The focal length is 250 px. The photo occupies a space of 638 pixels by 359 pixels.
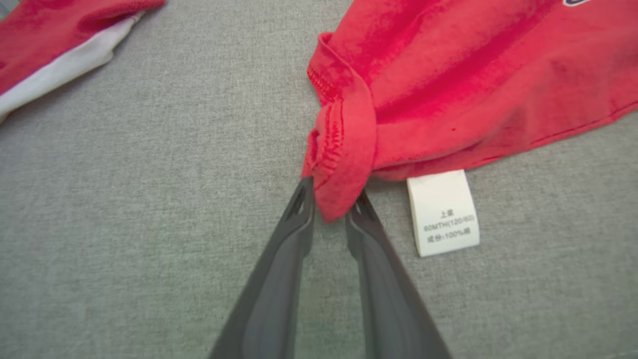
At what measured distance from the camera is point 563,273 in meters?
0.095

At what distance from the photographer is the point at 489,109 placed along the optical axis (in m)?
0.094

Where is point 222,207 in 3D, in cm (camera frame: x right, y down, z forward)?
(-4.2, 1.5, 10.7)

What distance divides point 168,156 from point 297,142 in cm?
6.3

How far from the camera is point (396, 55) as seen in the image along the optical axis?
0.123 meters

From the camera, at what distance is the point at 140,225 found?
0.344 ft

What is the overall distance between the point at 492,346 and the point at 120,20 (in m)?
0.268

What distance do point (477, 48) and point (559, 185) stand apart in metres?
0.072

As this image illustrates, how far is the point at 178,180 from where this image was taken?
0.367ft

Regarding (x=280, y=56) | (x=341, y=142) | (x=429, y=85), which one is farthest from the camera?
(x=280, y=56)

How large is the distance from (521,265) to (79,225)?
0.192m

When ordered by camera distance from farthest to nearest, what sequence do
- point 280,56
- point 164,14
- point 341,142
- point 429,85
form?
1. point 164,14
2. point 280,56
3. point 429,85
4. point 341,142

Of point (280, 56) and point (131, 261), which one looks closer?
point (131, 261)

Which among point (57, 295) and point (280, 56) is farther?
point (280, 56)

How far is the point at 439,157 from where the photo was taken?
0.325ft

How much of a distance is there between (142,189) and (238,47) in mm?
96

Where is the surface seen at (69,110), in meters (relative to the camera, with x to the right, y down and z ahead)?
(-0.141, -0.035, 0.131)

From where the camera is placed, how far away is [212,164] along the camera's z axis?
0.375ft

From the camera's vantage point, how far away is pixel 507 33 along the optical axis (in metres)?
0.112

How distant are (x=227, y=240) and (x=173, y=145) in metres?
0.056

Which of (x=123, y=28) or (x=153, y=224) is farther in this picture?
(x=123, y=28)

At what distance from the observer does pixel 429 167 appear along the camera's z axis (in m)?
0.099

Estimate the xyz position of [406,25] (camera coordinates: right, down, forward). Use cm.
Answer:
(4.5, -7.5, 12.2)
